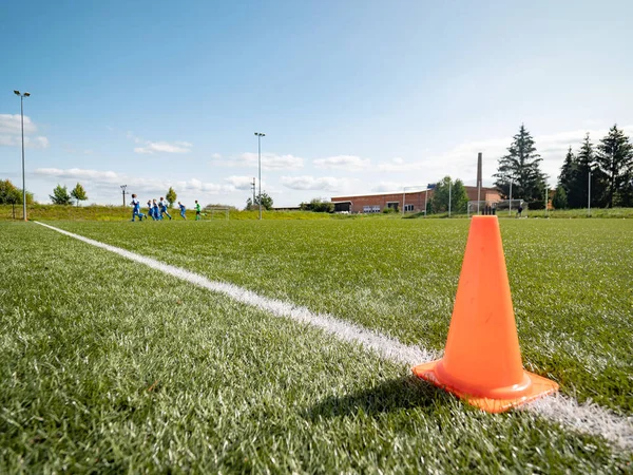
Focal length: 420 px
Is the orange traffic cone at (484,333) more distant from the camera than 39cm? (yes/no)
yes
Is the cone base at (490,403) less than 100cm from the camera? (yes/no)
yes
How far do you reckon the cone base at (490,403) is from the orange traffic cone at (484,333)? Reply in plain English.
Around 10.8cm, point to point.
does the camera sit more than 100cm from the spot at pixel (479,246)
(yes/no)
no
